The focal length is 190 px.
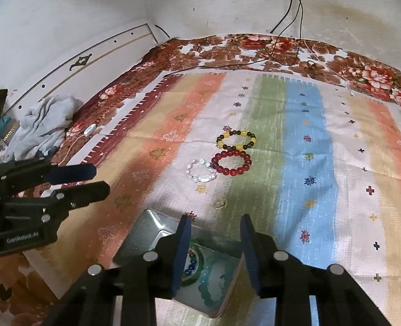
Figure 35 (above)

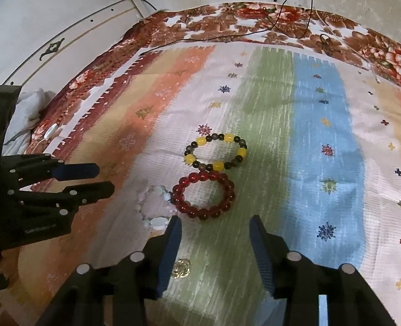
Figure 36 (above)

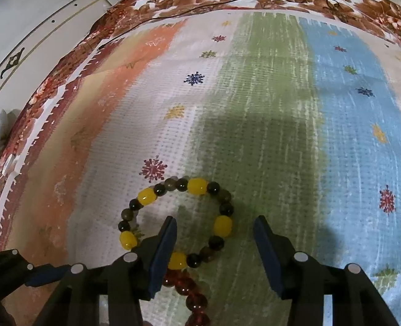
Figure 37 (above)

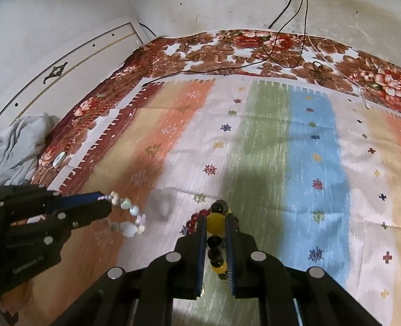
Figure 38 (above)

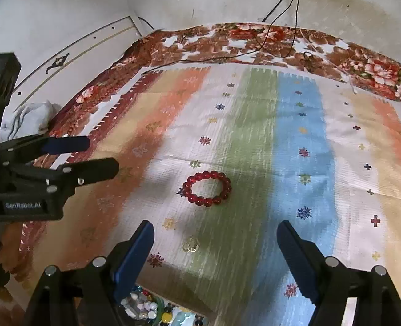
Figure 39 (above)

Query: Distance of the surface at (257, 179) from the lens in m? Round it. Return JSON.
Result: {"value_m": 0.29}
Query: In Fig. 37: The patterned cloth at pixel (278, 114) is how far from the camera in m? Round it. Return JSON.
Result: {"value_m": 0.15}
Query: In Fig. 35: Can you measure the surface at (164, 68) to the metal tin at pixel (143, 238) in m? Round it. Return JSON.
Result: {"value_m": 0.81}
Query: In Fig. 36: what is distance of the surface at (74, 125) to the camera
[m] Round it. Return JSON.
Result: {"value_m": 0.40}
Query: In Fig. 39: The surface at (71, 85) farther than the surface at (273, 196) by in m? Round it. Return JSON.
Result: {"value_m": 0.42}
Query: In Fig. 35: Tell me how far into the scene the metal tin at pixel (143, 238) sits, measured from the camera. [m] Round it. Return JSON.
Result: {"value_m": 0.24}
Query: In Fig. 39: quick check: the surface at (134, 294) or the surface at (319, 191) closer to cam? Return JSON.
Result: {"value": "surface at (134, 294)"}
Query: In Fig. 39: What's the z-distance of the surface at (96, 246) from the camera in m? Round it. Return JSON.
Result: {"value_m": 0.25}
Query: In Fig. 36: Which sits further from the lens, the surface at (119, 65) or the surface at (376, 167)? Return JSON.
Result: {"value": "surface at (119, 65)"}
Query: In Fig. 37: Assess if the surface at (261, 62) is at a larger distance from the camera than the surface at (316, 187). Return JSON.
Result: {"value": true}
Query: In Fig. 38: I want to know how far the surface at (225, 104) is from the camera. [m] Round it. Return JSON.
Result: {"value_m": 0.46}
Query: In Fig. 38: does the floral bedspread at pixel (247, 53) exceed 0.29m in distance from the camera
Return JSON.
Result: {"value": true}
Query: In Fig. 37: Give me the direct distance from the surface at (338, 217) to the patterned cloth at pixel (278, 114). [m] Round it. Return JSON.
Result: {"value_m": 0.10}
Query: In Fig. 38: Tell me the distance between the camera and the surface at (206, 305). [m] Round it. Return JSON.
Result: {"value_m": 0.19}
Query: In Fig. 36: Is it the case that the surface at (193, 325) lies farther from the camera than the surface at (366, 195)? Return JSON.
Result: {"value": false}
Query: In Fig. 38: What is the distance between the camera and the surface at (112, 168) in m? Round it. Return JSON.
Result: {"value_m": 0.39}
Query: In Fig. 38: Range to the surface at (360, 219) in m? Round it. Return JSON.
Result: {"value_m": 0.21}
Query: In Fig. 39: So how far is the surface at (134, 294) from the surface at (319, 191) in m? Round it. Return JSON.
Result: {"value_m": 0.31}
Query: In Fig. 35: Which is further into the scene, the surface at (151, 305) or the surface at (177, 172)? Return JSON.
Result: {"value": "surface at (177, 172)"}
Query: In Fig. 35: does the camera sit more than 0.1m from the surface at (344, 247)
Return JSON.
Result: {"value": true}
